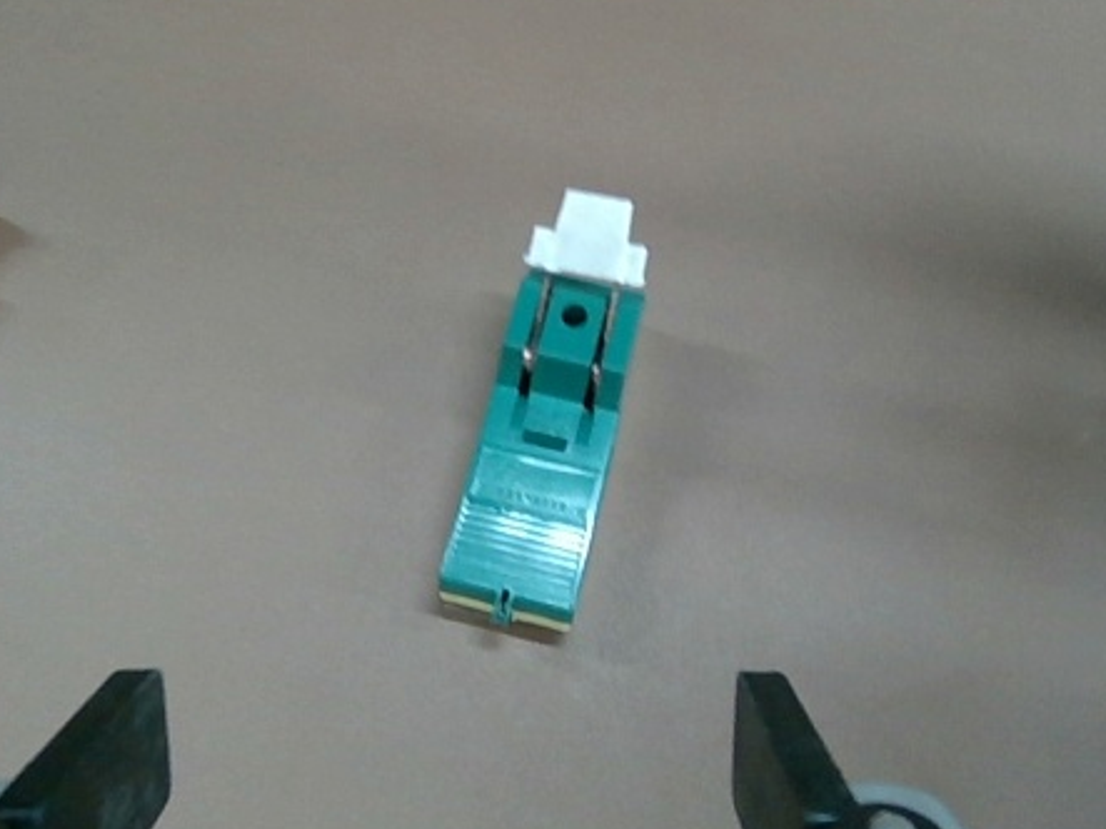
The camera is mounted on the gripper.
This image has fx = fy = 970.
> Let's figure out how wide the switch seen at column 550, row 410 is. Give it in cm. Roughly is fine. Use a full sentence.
The width of the switch seen at column 550, row 410 is 4 cm.
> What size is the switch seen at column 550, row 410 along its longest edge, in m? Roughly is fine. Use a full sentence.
The span of the switch seen at column 550, row 410 along its longest direction is 0.14 m.
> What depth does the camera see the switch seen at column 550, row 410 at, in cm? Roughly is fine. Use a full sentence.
In camera coordinates, the switch seen at column 550, row 410 has a depth of 32 cm.
